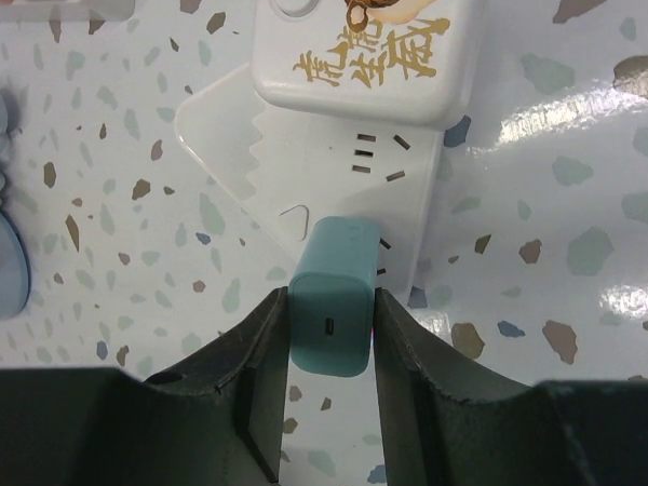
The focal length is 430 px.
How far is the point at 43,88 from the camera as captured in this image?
301 millimetres

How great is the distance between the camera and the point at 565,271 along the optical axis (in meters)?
0.179

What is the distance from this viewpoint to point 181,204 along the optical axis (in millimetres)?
264

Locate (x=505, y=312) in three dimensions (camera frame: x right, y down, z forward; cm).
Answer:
(8.4, 3.2, 19.2)

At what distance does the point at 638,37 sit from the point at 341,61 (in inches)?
4.85

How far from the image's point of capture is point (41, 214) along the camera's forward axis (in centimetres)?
32.6

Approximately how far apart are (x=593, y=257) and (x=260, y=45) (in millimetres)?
154

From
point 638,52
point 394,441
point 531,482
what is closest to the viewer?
point 531,482

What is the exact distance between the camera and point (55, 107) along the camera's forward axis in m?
0.299

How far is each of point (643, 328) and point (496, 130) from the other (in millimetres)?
103

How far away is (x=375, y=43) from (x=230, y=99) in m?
0.098

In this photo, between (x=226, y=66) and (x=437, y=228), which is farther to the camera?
(x=226, y=66)

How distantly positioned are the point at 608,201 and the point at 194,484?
17.9 centimetres

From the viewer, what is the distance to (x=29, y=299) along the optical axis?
1.154 ft

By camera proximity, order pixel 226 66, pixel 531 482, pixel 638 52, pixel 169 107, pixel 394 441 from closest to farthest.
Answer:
pixel 531 482 < pixel 394 441 < pixel 638 52 < pixel 226 66 < pixel 169 107

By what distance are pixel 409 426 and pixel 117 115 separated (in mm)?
276

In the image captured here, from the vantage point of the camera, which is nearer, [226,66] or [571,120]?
[571,120]

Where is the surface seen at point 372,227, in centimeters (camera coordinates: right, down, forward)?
(1.9, -0.6, 16.3)

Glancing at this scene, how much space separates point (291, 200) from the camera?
0.624 feet

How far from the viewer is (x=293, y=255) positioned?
7.64 inches

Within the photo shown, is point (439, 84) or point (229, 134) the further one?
point (229, 134)

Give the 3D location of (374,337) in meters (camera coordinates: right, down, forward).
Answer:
(0.017, 0.032, 0.141)

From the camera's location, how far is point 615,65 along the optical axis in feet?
0.524
